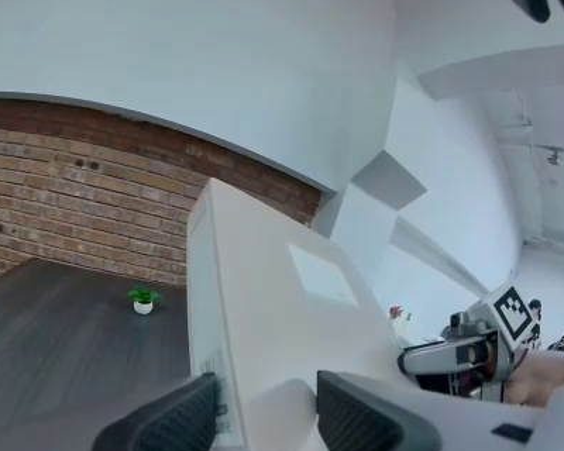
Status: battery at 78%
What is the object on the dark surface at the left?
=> It is a small green plant in a round white pot.
I'd like the distance from the camera to pixel (379, 327). [millimetres]
=> Approximately 166 mm
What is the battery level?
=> 78%
the depth at the point @ (143, 302) in millimetres?
=> Approximately 569 mm
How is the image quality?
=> The image is bright but somewhat soft, with wide-angle distortion.
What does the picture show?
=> A gripper's two dark fingers are at a white box, with a brick wall, a dark surface with a small plant, and another robotic device in the background.
